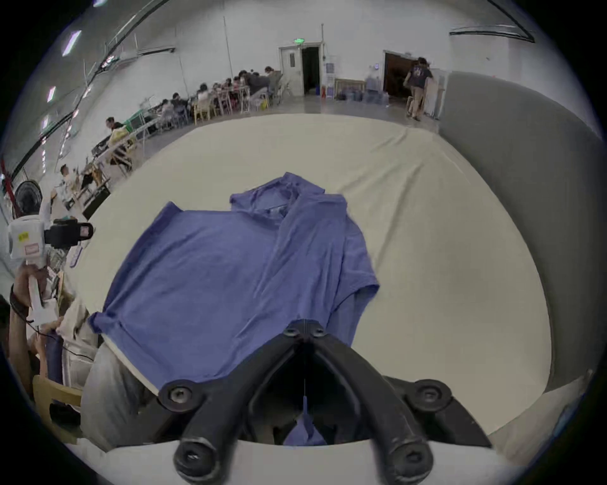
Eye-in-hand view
What is the distance between the camera and the spot at column 334, row 303? Give it in centimetres.
Somewhere near 25.0 cm.
Give me the depth of the spot at column 337, row 110. Give it in centimetres.
Approximately 337.8 cm.
Could you estimate how much farther the spot at column 311, row 154 is from the camera than the spot at column 209, row 318? Give it in centimetres.
31.8 cm behind.
Say the depth of the spot at column 280, row 221. Give it in centimetres.
About 35.4 cm.
Let me know the depth of the spot at column 404, row 274. Give it in centimetres.
I'd say 27.0 cm.
depth from camera for the spot at column 307, row 293
Give it in centimetres.
The camera is 25.4 cm from the spot at column 307, row 293.
Please give distance of the spot at column 280, row 221 from the spot at column 307, row 293. Give it in centimetres.
Somewhere around 16.2 cm.
I'd like to know the distance between the spot at column 337, row 110 and the spot at column 209, row 318. Give it in centimetres.
Around 455.8 cm.
